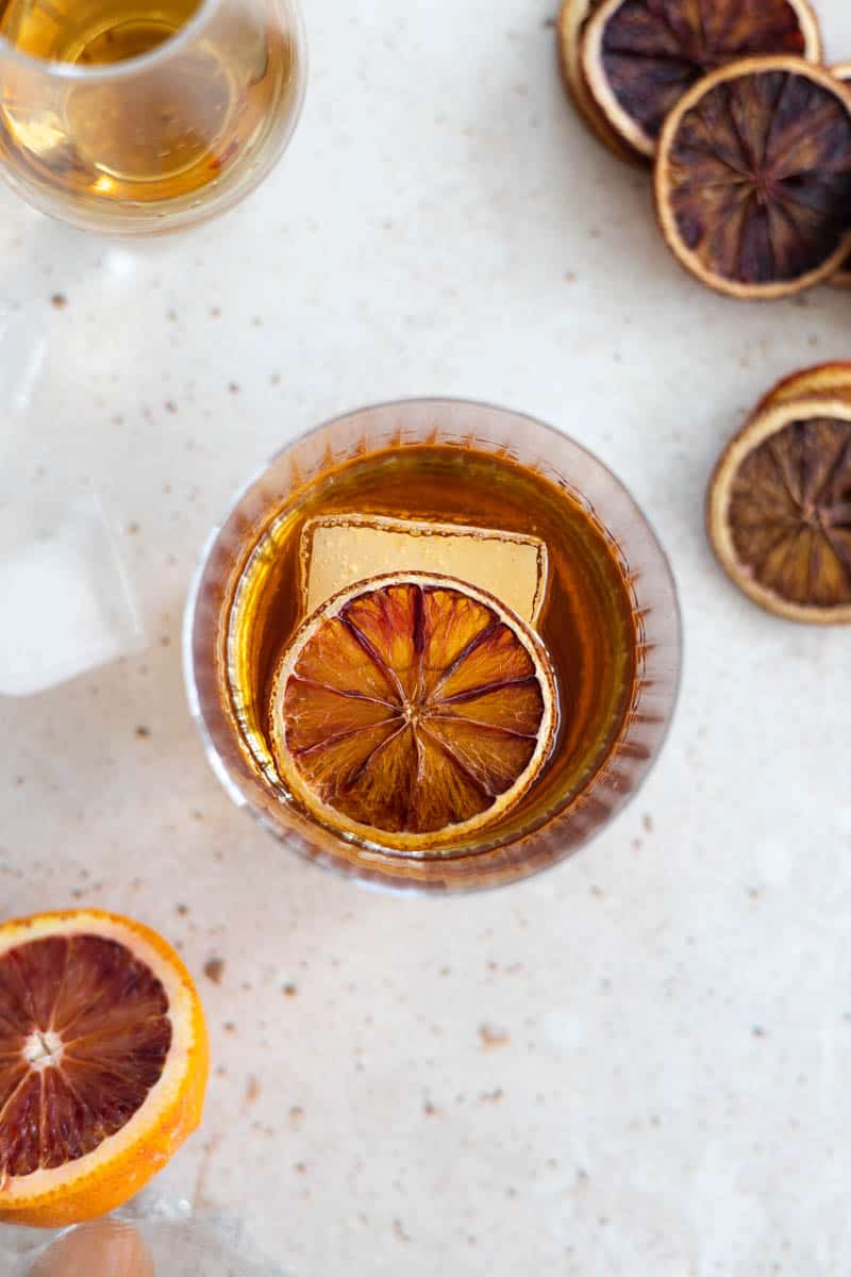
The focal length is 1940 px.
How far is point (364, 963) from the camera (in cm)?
38.5
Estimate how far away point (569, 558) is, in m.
0.357
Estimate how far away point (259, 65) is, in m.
0.344
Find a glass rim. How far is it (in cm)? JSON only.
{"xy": [556, 817], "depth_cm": 34.4}
